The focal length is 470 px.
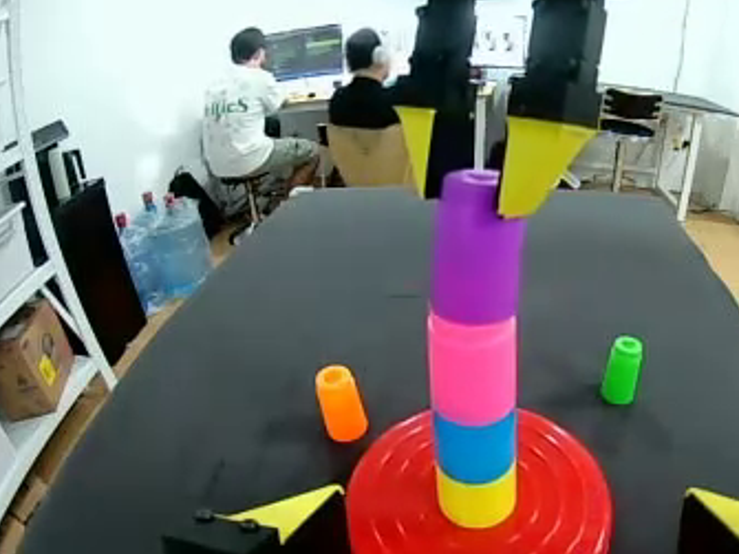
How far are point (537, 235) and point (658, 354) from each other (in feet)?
0.947

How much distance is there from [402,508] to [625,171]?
323.5cm

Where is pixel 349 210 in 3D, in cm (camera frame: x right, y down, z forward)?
(-3.6, -11.0, 78.0)

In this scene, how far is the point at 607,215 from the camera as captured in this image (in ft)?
2.210

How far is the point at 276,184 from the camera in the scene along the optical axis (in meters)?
2.567

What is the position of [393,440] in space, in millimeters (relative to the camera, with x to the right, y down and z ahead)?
(13, 111, 305)

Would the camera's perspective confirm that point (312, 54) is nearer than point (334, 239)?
No

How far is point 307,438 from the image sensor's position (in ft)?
1.156

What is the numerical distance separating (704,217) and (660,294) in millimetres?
2762

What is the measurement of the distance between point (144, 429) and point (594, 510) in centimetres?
38.0

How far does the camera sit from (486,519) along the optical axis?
0.228 metres

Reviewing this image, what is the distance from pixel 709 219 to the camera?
2.434m

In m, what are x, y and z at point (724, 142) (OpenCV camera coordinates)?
(2.361, -1.040, 2.443)

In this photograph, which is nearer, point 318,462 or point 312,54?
point 318,462

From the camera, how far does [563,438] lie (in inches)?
11.06

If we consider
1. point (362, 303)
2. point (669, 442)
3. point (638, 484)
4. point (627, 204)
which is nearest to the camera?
point (638, 484)

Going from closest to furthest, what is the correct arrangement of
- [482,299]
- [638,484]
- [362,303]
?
1. [482,299]
2. [638,484]
3. [362,303]

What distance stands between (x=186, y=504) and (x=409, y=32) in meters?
3.228

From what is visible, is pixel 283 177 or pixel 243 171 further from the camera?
pixel 283 177

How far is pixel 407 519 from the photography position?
0.812 ft

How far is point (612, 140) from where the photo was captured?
2721 mm

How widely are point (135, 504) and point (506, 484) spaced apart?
289 millimetres

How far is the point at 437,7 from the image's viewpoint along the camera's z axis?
16.0 cm
